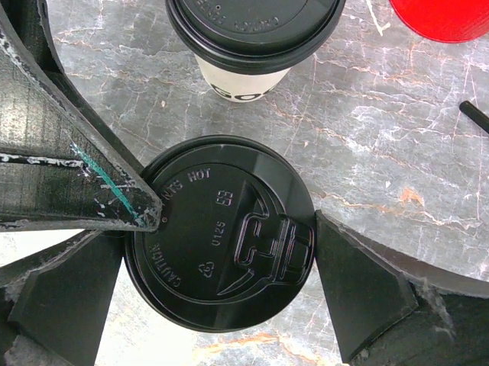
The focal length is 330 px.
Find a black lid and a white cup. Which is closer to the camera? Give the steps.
Black lid: pixel (218, 267), depth ~ 13.8 cm
White cup: pixel (241, 88), depth ~ 21.6 cm
Compare the depths: 13.8 < 21.6
Answer: black lid
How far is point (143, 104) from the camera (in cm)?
26.6
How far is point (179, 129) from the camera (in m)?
0.265
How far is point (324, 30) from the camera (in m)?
0.153
